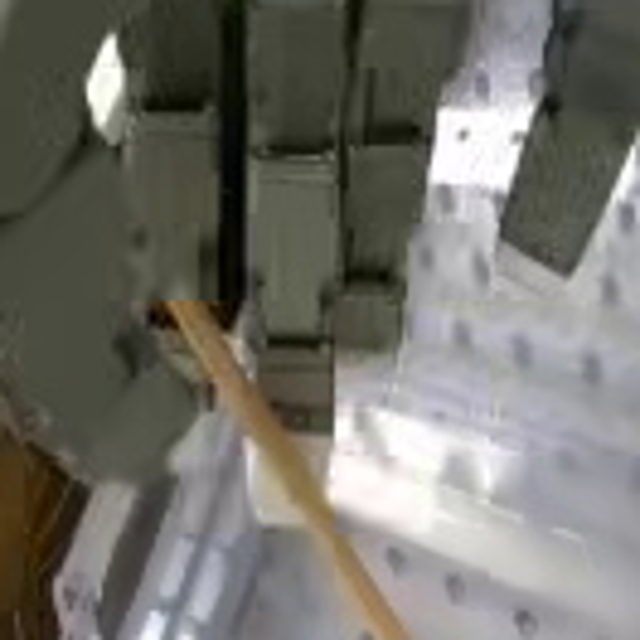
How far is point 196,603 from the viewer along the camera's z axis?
280mm

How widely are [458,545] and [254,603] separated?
0.089m

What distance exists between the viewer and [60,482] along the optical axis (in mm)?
1466

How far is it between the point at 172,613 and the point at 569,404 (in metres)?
0.174

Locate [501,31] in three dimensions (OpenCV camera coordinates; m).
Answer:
(0.088, -0.105, 0.337)

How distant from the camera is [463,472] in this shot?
9.09 inches

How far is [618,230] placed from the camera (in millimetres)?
271

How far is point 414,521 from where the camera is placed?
252 millimetres

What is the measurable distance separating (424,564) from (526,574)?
1.41 inches

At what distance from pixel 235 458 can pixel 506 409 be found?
12.1cm

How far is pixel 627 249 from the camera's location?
267 mm

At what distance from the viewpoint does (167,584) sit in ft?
0.928

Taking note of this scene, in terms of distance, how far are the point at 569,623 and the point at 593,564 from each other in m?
0.016

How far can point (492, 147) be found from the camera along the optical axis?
12.29 inches

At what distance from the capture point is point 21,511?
147.8 cm

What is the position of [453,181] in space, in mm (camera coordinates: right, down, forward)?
(61, -48, 316)

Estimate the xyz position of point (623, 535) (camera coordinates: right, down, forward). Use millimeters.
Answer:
(94, 51, 212)
